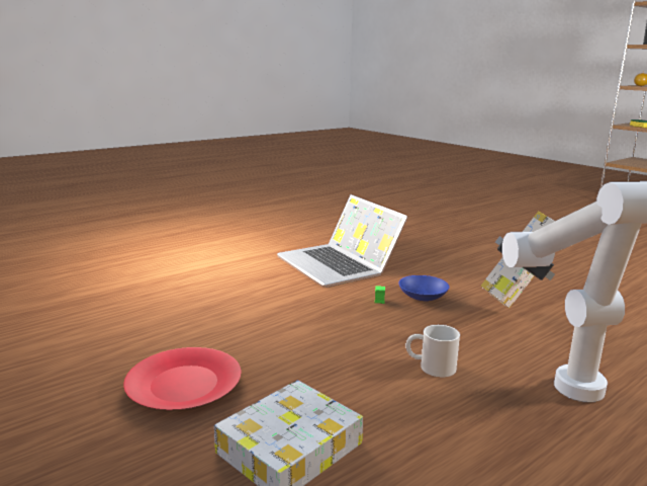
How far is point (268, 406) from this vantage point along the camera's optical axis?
3.330 feet

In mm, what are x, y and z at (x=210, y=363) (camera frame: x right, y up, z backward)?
(-249, -267, -1243)

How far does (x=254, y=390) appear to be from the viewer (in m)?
1.164

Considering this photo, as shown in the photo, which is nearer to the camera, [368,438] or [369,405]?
[368,438]

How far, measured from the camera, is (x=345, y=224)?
1992 mm

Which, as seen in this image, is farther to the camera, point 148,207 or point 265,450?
point 148,207

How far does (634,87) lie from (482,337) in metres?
1.763

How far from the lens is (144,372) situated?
1198mm

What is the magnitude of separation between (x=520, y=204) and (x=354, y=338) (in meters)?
1.611

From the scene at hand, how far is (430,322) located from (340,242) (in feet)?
1.947

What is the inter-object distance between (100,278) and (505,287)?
1.180 metres

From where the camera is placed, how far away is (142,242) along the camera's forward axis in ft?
6.733

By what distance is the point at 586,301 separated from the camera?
1086mm

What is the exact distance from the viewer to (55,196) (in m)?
2.668

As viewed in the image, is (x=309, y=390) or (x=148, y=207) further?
(x=148, y=207)

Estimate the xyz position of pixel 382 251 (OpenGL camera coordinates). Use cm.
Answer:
(18.9, -2.7, -179.8)

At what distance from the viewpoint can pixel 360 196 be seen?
2762 millimetres
